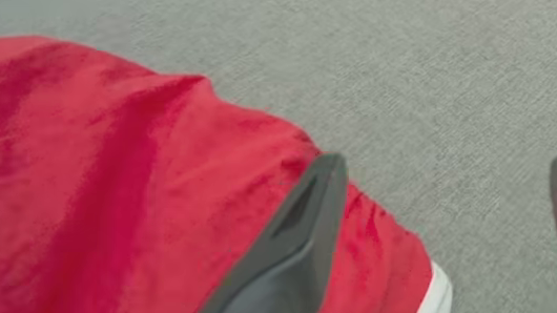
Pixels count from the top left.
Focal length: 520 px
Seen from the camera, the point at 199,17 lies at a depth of 34 cm.
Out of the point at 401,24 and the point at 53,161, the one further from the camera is the point at 401,24.
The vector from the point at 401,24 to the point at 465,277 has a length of 17 cm.
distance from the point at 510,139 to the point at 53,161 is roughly 19 cm
